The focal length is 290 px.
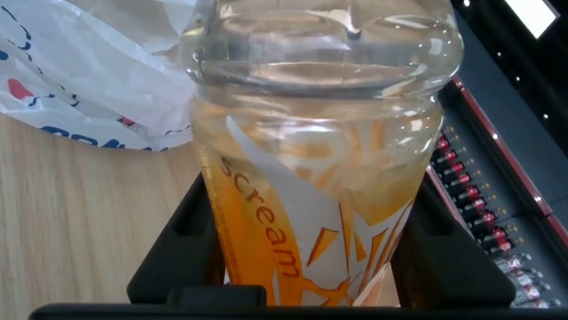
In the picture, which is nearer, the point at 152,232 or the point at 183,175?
the point at 152,232

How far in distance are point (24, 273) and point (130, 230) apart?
69mm

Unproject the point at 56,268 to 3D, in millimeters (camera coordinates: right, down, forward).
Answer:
(-130, 60, 164)

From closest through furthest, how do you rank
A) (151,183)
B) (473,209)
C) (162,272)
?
(162,272)
(151,183)
(473,209)

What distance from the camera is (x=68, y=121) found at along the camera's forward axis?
0.179m

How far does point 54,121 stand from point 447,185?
193.0 cm

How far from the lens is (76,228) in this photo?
18.4cm

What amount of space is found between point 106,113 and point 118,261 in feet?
0.338

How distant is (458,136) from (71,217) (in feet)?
6.890

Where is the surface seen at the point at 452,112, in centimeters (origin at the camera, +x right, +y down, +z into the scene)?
(112.5, -33.3, 194.1)

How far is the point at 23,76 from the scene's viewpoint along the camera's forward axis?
163 mm

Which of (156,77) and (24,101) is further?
(156,77)

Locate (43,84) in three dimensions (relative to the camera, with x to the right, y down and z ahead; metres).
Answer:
(-0.143, -0.046, 0.171)

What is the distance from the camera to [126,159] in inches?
9.68

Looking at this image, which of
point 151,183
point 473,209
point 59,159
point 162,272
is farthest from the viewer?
point 473,209

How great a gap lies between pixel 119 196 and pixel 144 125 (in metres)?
0.058

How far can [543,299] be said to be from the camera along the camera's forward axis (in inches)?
57.84

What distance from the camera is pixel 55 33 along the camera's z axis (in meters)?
0.159

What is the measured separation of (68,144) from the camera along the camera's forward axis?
0.207m

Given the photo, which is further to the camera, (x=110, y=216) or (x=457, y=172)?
(x=457, y=172)

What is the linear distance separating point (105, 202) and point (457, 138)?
81.09 inches

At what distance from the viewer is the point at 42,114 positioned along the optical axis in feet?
0.550

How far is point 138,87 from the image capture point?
0.199 meters
